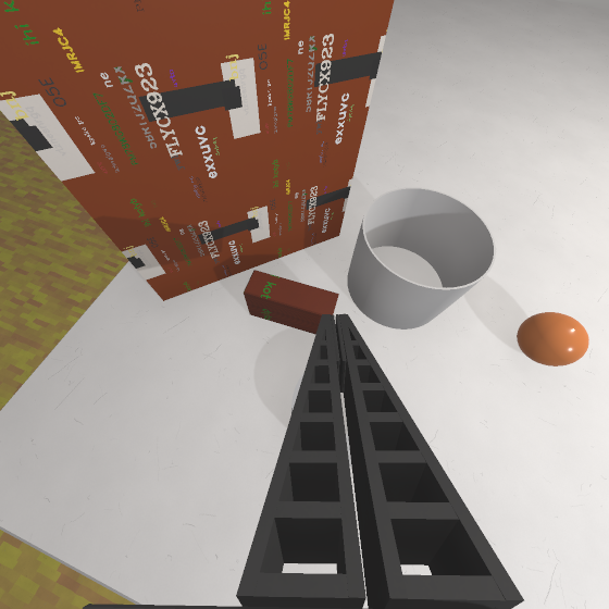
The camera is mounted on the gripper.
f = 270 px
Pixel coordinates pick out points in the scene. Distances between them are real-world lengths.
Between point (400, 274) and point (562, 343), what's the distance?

12 cm

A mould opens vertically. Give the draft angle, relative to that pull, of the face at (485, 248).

0°

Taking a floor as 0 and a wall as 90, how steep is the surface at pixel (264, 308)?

90°

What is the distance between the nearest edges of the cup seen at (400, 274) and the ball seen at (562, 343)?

5 cm

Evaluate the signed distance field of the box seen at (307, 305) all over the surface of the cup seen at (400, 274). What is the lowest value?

2 cm

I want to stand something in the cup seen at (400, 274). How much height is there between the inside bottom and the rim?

6 cm

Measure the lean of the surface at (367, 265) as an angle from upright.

1°

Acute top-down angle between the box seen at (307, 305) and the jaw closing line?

17°

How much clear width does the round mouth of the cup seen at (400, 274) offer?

9 cm

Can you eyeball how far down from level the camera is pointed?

62°

